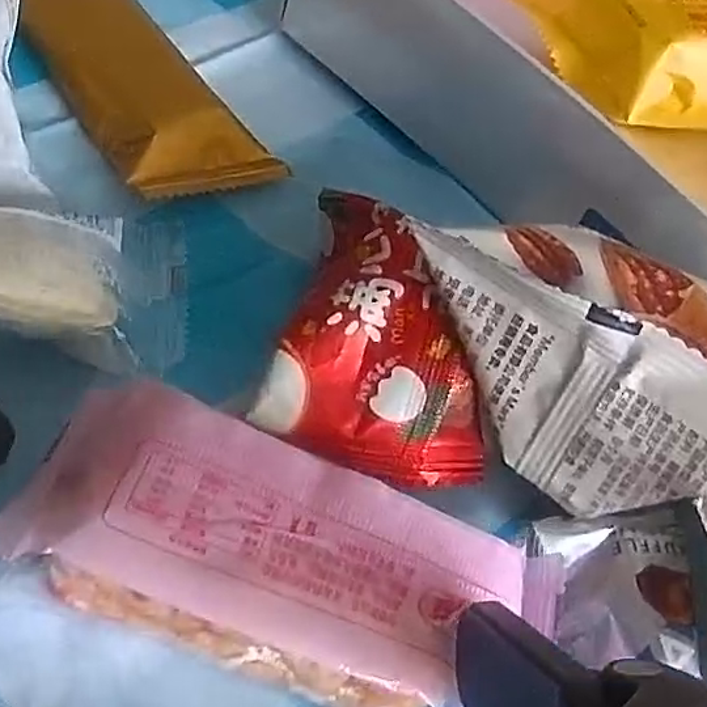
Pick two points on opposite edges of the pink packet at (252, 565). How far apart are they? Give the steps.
Physical size ≈ 3.7 cm
Opposite edges: (214, 653), (302, 451)
Apparent size = √((302 - 214)² + (653 - 451)²) = 220 px
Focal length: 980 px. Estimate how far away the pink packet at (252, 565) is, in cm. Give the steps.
Depth = focal length · physical size / apparent size = 980 · 3.7 / 220 = 16.5 cm
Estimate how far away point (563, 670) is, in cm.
10.3
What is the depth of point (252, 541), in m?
0.155
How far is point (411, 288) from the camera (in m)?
0.182
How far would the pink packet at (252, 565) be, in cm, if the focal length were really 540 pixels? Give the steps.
Depth = focal length · physical size / apparent size = 540 · 3.7 / 220 = 9.1 cm
